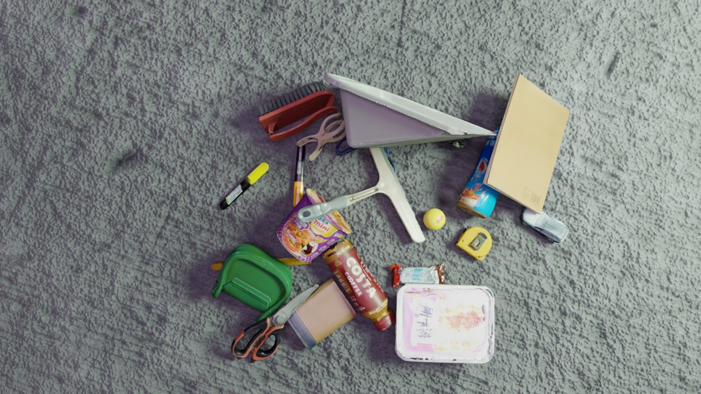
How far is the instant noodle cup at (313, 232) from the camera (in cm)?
90.7
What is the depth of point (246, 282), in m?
0.88
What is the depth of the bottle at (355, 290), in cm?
91.9
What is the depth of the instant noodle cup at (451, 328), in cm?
91.1
